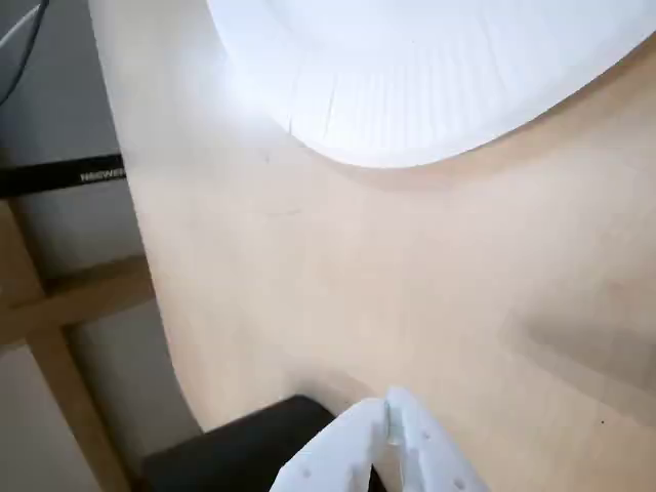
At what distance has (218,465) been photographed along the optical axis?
150 millimetres

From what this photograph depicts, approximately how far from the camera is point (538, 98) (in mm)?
68

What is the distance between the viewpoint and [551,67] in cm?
6.5
